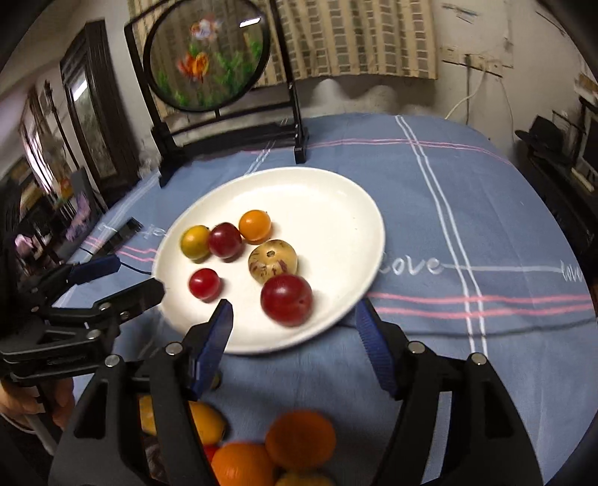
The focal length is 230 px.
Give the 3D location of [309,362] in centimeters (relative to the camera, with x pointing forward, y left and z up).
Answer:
(16.2, -1.0, -9.1)

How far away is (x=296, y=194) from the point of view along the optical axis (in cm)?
30.1

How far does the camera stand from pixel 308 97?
90.8 cm

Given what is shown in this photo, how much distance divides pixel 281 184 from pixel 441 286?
23.9 cm

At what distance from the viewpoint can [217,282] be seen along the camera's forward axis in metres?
0.207

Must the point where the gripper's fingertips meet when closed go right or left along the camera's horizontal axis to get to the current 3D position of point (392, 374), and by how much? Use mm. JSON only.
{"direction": "right", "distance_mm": 33}

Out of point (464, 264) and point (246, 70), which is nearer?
point (464, 264)

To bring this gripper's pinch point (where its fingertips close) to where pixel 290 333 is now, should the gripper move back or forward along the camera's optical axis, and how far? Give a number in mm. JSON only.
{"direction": "forward", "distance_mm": 39}

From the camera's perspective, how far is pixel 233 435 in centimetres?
12.6

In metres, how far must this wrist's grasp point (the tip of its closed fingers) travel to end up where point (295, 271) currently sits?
0.076

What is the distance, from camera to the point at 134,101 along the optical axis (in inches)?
39.76

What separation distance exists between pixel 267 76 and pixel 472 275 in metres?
0.949

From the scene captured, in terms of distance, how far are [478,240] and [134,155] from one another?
5.846 ft

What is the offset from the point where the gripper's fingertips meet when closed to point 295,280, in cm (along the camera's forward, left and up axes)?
(4.2, 0.1, 0.9)

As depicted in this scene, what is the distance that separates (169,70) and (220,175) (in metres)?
0.291

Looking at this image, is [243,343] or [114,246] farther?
[114,246]

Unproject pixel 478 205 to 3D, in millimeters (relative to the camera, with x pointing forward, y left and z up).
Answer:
(227, -237, 50)

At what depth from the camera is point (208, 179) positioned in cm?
41.1

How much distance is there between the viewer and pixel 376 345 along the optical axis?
0.087 metres

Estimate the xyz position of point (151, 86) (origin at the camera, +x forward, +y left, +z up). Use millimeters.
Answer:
(357, 334, 365)

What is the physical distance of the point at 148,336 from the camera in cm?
19.9

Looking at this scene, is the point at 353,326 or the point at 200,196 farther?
the point at 200,196

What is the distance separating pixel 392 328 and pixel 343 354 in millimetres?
88

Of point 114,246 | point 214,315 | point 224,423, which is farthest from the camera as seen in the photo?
point 114,246

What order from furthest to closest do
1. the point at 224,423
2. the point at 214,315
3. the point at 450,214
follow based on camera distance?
the point at 450,214 → the point at 224,423 → the point at 214,315

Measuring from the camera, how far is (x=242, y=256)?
25.4cm

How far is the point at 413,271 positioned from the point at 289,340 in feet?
0.428
